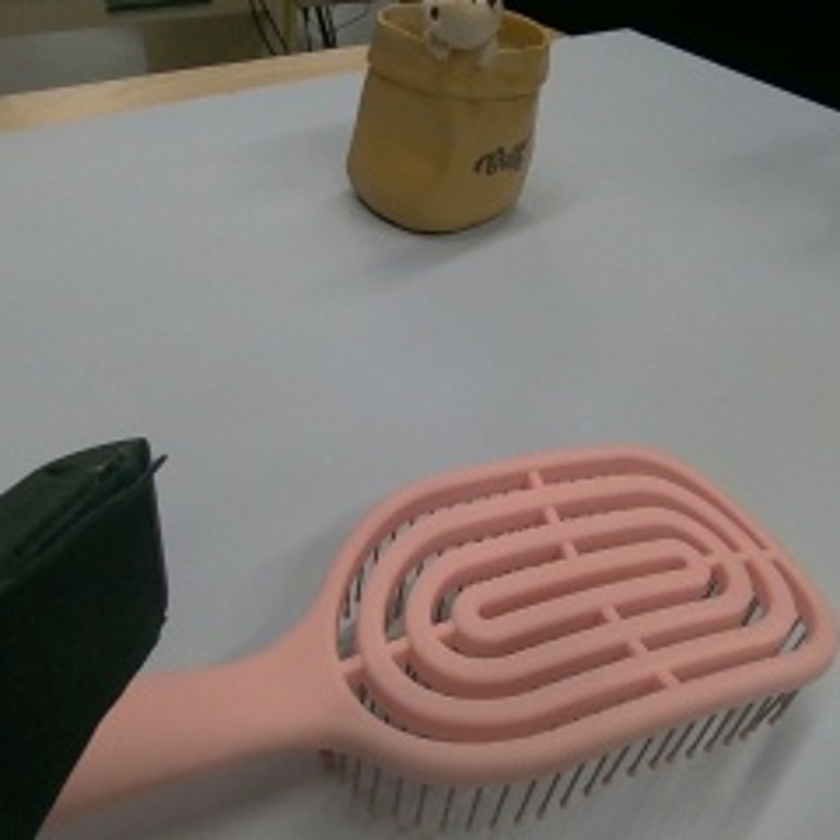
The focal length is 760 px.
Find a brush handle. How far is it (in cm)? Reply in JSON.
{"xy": [215, 715], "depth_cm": 13.9}
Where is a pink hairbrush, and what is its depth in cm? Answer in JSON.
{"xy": [565, 624], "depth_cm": 15.6}
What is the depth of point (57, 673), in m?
0.07
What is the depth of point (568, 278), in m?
0.33
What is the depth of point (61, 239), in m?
0.29
